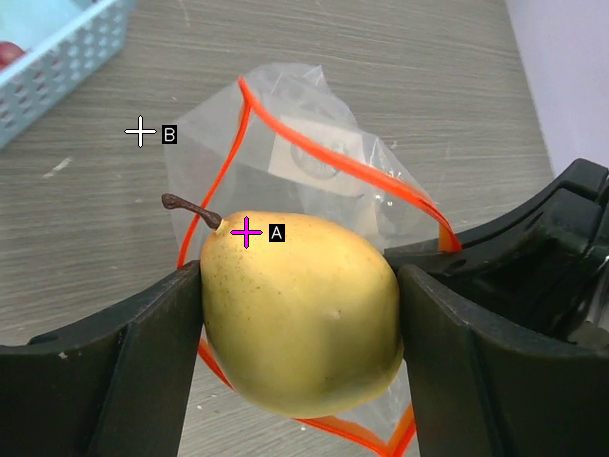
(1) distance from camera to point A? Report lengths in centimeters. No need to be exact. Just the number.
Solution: 12
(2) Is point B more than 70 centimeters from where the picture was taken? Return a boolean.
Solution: false
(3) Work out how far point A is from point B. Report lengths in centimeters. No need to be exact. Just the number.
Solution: 24
